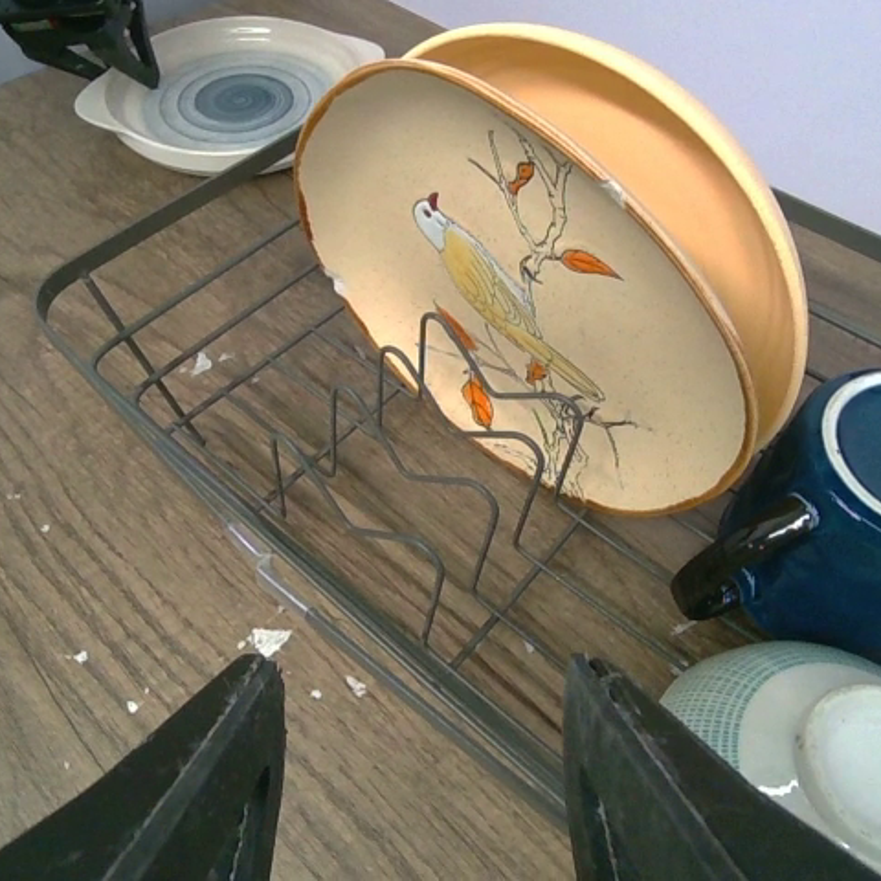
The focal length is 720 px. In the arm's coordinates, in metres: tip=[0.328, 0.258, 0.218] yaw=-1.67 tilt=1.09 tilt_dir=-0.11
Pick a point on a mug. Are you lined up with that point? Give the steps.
Mug: at (859, 542)
Going straight down, the gripper lands at: (409, 876)
Offset right in the image ≈ 0.144 m
Offset up in the image ≈ 0.085 m
Image right, in the arm's axes = (cos(yaw), sin(yaw)) = (cos(-1.67), sin(-1.67)) = (-0.099, -0.995)
Image up, in the arm's axes = (-sin(yaw), cos(yaw)) = (0.995, -0.099)
Move = offset right × image right + offset up × image up = 0.144 × (-0.099, -0.995) + 0.085 × (0.995, -0.099) = (0.070, -0.152) m
New position = tip + move = (0.328, 0.258) + (0.070, -0.152) = (0.398, 0.106) m
Distance to move = √(0.070² + (-0.152)²) = 0.167 m
Lined up (within 0.02 m)? 0.167 ≥ 0.02, so no
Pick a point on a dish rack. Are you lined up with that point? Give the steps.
Dish rack: at (446, 569)
Going straight down, the gripper lands at: (409, 876)
Offset right in the image ≈ 0.015 m
Offset up in the image ≈ 0.120 m
Image right, in the arm's axes = (cos(yaw), sin(yaw)) = (cos(-1.67), sin(-1.67)) = (-0.099, -0.995)
Image up, in the arm's axes = (-sin(yaw), cos(yaw)) = (0.995, -0.099)
Move = offset right × image right + offset up × image up = 0.015 × (-0.099, -0.995) + 0.120 × (0.995, -0.099) = (0.118, -0.027) m
New position = tip + move = (0.328, 0.258) + (0.118, -0.027) = (0.446, 0.231) m
Distance to move = √(0.118² + (-0.027)²) = 0.121 m
Lined up (within 0.02 m)? 0.121 ≥ 0.02, so no
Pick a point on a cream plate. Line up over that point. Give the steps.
Cream plate: at (446, 202)
Going straight down, the gripper lands at: (409, 876)
Offset right in the image ≈ 0.009 m
Offset up in the image ≈ 0.191 m
Image right, in the arm's axes = (cos(yaw), sin(yaw)) = (cos(-1.67), sin(-1.67)) = (-0.099, -0.995)
Image up, in the arm's axes = (-sin(yaw), cos(yaw)) = (0.995, -0.099)
Move = offset right × image right + offset up × image up = 0.009 × (-0.099, -0.995) + 0.191 × (0.995, -0.099) = (0.189, -0.028) m
New position = tip + move = (0.328, 0.258) + (0.189, -0.028) = (0.517, 0.230) m
Distance to move = √(0.189² + (-0.028)²) = 0.191 m
Already lined up (within 0.02 m)? 0.191 ≥ 0.02, so no
